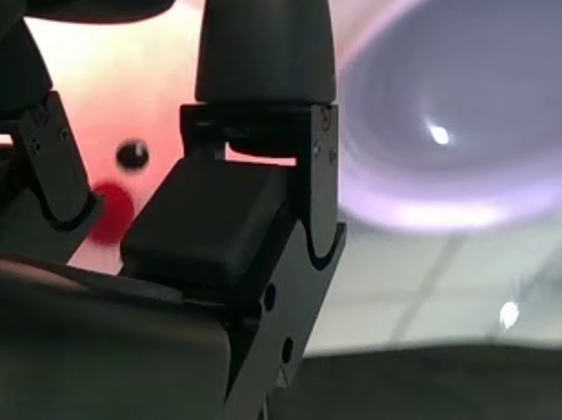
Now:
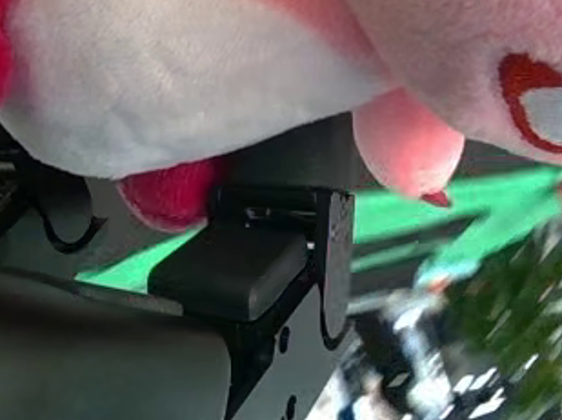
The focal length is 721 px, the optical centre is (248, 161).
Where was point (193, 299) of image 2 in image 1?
on the gripper
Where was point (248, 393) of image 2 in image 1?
on the gripper
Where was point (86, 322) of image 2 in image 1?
on the gripper
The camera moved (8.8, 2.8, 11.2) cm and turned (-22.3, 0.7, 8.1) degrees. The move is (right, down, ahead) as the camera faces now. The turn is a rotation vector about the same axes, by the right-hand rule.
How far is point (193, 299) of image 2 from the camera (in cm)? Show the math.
In image 1: it moves with the camera, so can't triangulate
Depth: about 11.1 cm
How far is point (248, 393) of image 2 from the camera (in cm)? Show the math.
In image 1: it moves with the camera, so can't triangulate
Depth: about 10.8 cm
